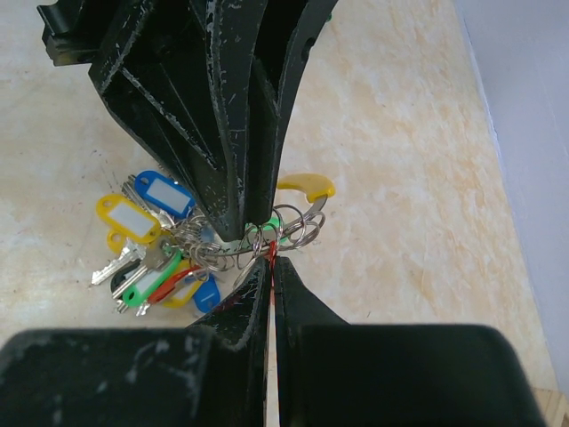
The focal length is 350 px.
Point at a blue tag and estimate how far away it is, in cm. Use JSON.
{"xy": [153, 186], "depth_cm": 26.4}
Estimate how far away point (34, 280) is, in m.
0.214
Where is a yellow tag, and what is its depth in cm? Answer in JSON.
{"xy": [129, 221], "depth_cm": 24.8}
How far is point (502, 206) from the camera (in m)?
0.536
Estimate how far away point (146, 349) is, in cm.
3.2
